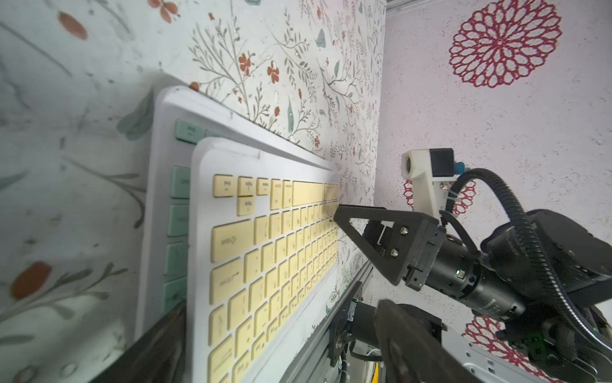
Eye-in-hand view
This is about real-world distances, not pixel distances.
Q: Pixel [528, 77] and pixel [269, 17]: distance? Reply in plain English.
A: Close to 27.8 inches.
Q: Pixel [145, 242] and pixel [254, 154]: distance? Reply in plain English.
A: Close to 2.6 inches.
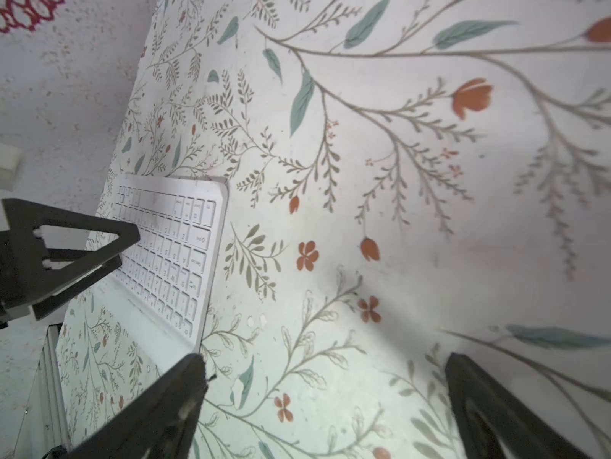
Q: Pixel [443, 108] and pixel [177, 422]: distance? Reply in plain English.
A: Close to 5.9 inches.
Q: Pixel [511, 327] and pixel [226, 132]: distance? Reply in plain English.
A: Close to 8.6 inches.
